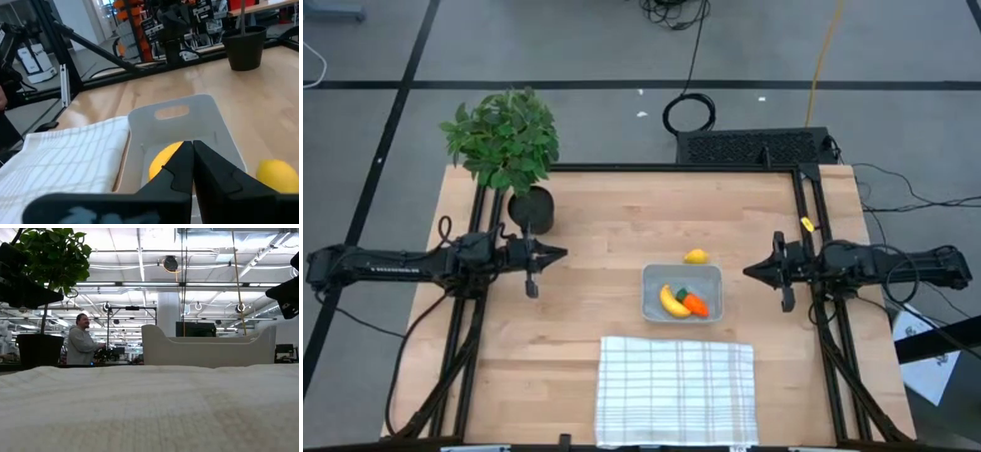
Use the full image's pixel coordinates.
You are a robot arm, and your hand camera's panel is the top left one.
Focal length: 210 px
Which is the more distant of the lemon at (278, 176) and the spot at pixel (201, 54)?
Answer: the spot at pixel (201, 54)
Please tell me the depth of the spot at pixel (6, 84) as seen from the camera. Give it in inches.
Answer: 31.5 in
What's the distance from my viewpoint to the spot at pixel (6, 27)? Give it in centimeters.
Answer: 85.6 cm
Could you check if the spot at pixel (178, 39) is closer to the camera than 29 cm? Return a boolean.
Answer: false
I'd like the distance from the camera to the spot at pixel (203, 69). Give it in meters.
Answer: 0.669 m
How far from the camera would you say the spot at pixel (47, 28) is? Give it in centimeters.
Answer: 69.4 cm
